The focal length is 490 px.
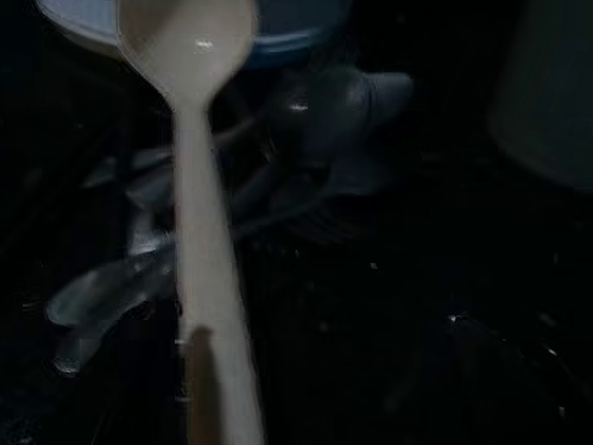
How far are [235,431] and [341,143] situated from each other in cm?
14.7

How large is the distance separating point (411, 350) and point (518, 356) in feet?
0.236

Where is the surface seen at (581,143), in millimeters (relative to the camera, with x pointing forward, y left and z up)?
(236, -135, 37)

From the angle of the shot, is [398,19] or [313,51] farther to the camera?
[398,19]

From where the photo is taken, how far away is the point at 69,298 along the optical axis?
15.6cm

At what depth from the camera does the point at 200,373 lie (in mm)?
116

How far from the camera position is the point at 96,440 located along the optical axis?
0.065 metres

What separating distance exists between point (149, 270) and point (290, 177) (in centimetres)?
7.7

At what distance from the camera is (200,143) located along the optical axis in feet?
0.600

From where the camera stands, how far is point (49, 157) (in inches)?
8.42

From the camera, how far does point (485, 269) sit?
0.190 m

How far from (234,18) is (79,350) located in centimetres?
16.3

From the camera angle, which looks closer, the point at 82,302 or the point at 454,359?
the point at 454,359

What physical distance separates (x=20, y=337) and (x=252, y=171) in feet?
0.360

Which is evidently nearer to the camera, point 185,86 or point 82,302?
point 82,302

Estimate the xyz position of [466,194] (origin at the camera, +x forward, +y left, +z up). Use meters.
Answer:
(0.223, -0.077, 0.013)

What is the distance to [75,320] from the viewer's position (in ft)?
0.492

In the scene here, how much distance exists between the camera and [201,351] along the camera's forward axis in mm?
119

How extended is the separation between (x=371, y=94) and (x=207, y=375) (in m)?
0.162

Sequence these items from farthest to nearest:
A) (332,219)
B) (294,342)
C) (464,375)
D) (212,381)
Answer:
(332,219)
(294,342)
(212,381)
(464,375)

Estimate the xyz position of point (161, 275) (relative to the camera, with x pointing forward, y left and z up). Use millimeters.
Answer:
(159, 45, -18)

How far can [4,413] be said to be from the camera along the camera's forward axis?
127 millimetres

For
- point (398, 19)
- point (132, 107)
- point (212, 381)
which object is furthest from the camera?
point (398, 19)
